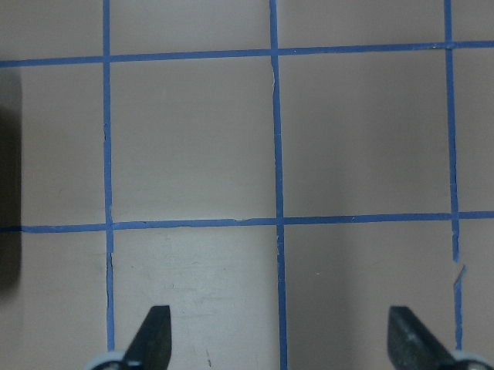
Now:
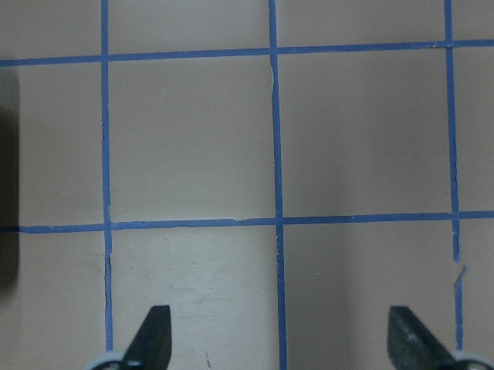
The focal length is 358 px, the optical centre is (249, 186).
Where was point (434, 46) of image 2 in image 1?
[434, 47]
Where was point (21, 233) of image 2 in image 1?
[23, 233]
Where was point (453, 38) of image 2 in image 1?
[453, 40]
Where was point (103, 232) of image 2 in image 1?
[104, 232]
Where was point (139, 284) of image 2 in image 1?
[140, 284]
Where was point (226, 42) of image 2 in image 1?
[227, 43]
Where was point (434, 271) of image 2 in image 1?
[434, 271]
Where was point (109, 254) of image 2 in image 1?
[111, 254]
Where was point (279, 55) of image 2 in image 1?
[279, 56]
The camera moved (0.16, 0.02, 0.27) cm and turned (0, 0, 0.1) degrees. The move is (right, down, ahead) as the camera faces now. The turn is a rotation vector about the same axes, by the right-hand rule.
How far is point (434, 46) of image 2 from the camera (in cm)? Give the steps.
Match in image 1: (434, 47)
Lens distortion: small
Without the rotation = (434, 47) rotated by (0, 0, -0.1) degrees = (434, 47)
Parallax in y = 47 - 46 = 1 px, too small to triangulate
Depth by eye ≈ 49.7 cm
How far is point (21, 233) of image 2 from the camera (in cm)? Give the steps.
Match in image 1: (23, 233)
Lens distortion: small
Without the rotation = (23, 233) rotated by (0, 0, -0.1) degrees = (23, 233)
Parallax in x = 23 - 21 = 2 px, too small to triangulate
Depth by eye ≈ 50.6 cm
